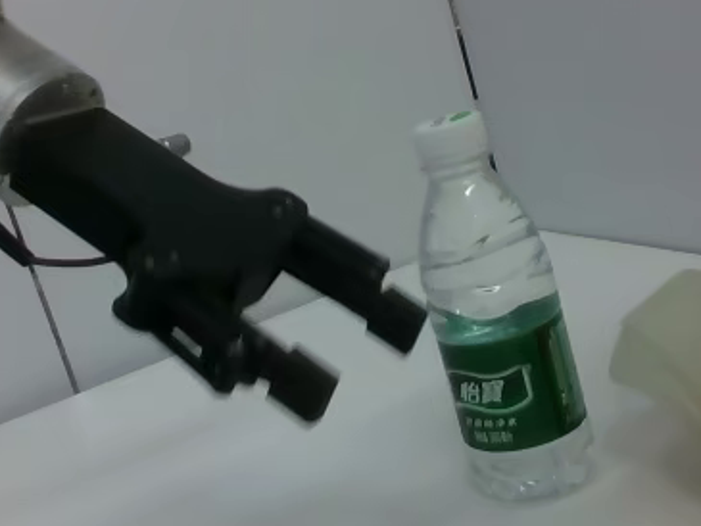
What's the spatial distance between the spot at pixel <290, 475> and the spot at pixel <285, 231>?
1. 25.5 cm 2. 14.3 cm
1. 25.5 cm
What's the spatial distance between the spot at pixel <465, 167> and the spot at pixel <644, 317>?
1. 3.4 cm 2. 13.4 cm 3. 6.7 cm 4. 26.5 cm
2. 13.4 cm
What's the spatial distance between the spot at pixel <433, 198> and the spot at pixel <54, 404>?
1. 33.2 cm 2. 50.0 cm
2. 50.0 cm
